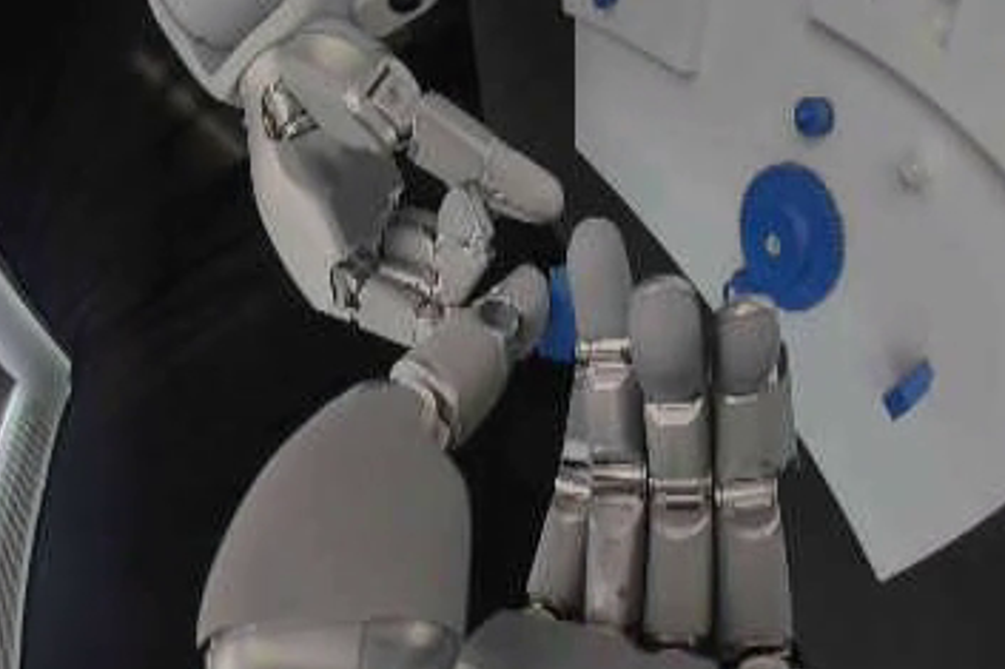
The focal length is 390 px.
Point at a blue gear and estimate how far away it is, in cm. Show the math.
Location: (790, 220)
Endpoints: (780, 305), (804, 167)
Size in pixels = sqrt((804 - 780)^2 + (305 - 167)^2) = 140 px
Physical size: about 5.6 cm
Depth = focal length * physical size / size in pixels = 390 * 5.6 / 140 = 15.6 cm
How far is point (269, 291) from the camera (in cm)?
99.9
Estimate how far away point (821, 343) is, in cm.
16.2
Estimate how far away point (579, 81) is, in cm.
30.7
